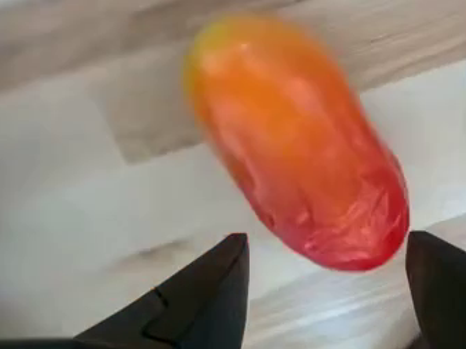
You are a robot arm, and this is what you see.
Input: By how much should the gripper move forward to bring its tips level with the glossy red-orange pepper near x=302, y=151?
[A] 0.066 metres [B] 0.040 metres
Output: [B] 0.040 metres
